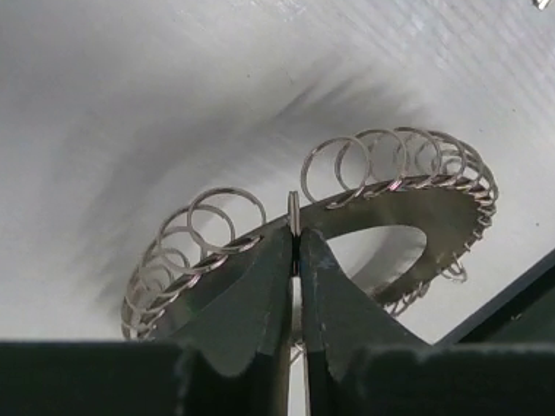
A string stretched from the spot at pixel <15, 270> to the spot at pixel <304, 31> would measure 123 mm.
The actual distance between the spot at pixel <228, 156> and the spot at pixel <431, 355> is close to 162 mm.
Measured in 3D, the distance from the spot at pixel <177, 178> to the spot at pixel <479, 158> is 126 mm.
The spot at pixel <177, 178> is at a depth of 191 mm.
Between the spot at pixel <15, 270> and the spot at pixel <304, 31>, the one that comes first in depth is the spot at pixel <304, 31>.
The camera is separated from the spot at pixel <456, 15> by 182 mm.
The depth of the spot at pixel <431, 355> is 34 mm.
